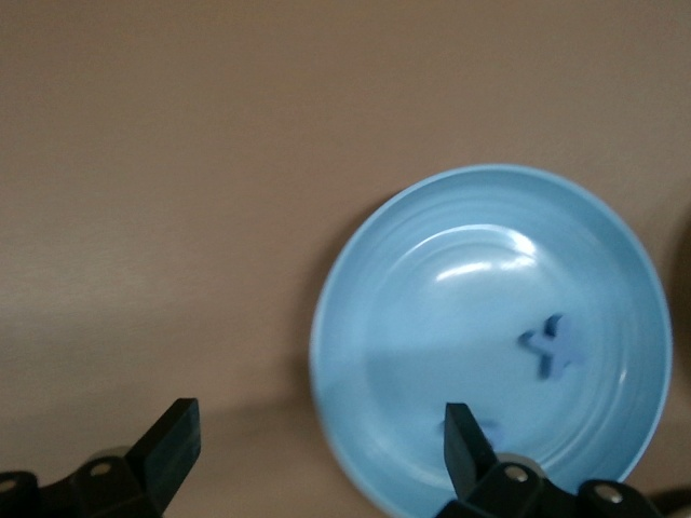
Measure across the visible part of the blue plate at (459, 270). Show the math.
Actual size ~ 19.9 cm
Edge pixels: (311, 367), (664, 302)
Size in pixels = sqrt((664 - 311)**2 + (367 - 302)**2) = 359 px
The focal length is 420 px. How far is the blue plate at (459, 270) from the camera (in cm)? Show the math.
Distance = focal length * actual size / size in pixels = 420 * 19.9 / 359 = 23.3 cm
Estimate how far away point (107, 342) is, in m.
0.222
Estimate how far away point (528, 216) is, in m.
0.238
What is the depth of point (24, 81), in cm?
22.0
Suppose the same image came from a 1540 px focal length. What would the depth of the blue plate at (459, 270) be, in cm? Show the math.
Distance = focal length * actual size / size in pixels = 1540 * 19.9 / 359 = 85.4 cm
